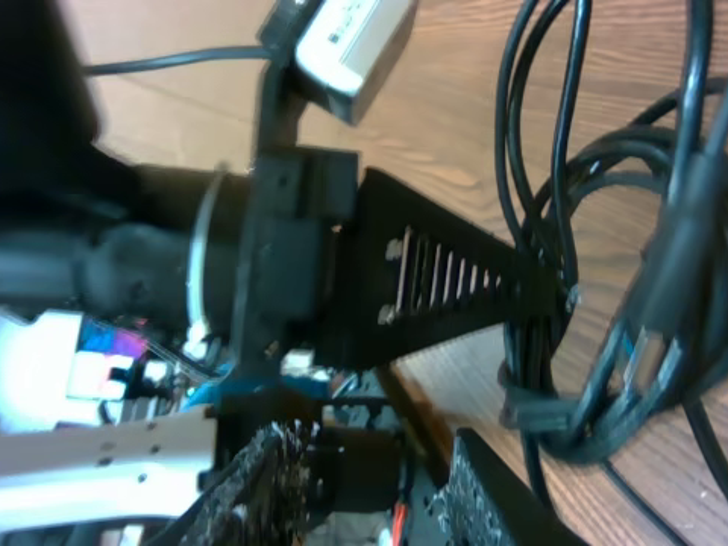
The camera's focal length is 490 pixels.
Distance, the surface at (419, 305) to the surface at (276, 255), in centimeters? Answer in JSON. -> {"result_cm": 5.4}
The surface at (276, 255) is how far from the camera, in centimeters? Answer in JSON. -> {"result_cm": 12.9}
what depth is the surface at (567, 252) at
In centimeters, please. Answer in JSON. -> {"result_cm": 17.2}
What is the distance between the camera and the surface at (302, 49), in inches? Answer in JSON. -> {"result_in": 5.9}
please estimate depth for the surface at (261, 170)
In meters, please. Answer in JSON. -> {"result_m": 0.129}
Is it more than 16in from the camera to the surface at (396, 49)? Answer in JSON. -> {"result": false}
